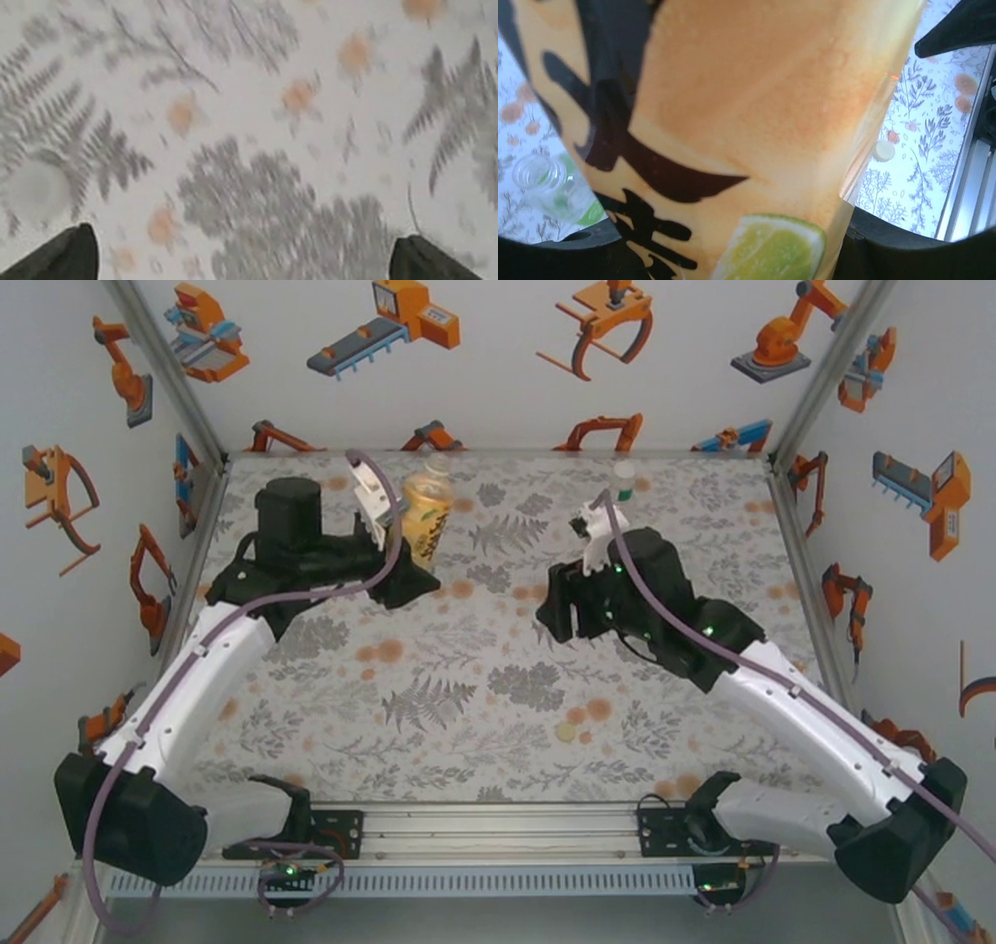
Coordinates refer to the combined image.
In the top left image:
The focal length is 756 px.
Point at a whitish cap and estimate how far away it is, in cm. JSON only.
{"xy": [37, 192], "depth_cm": 41.2}
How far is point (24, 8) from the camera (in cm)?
42.9
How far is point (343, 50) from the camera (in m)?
0.382
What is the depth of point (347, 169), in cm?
37.3
